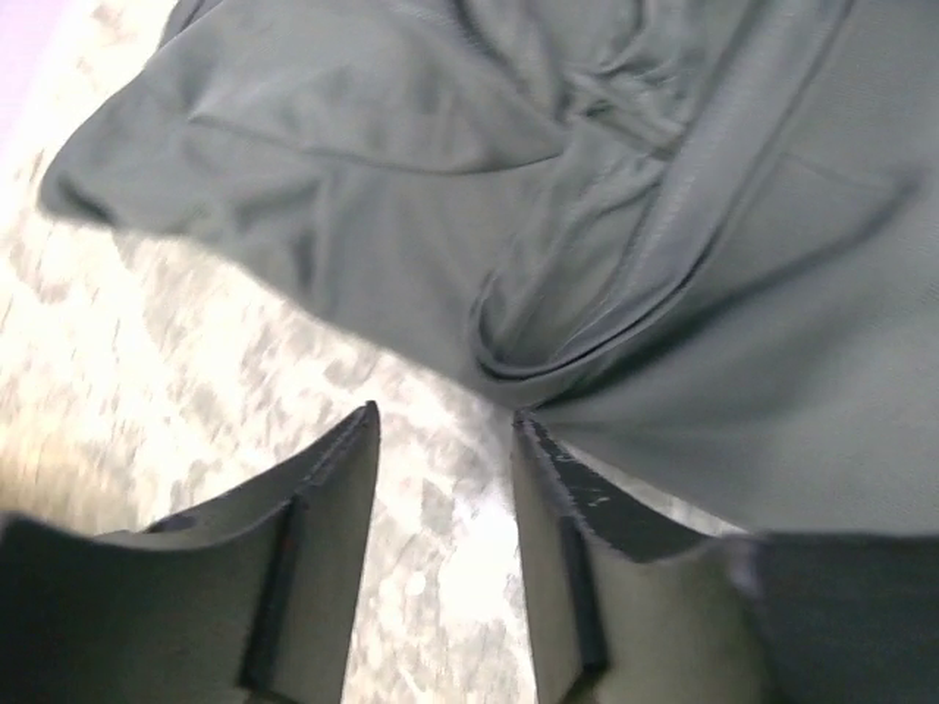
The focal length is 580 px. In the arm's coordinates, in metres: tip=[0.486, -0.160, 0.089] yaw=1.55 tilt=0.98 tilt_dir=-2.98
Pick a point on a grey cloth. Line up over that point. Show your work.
Grey cloth: pixel (643, 220)
Where the gripper would land: (503, 417)
Offset right in the image ~ 0.053 m
Offset up in the image ~ 0.070 m
Image right, in the arm's axes = (cos(yaw), sin(yaw)) = (cos(1.55), sin(1.55)) = (0.021, 1.000)
Image up, in the arm's axes = (-sin(yaw), cos(yaw)) = (-1.000, 0.021)
Move = offset right * image right + offset up * image up = 0.053 * (0.021, 1.000) + 0.070 * (-1.000, 0.021) = (-0.069, 0.054) m
Target = tip + move = (0.486, -0.160) + (-0.069, 0.054) = (0.417, -0.106) m
Length of the move = sqrt((-0.069)**2 + 0.054**2) = 0.088 m
Lined up already (within 0.02 m)? 0.088 >= 0.02, so no
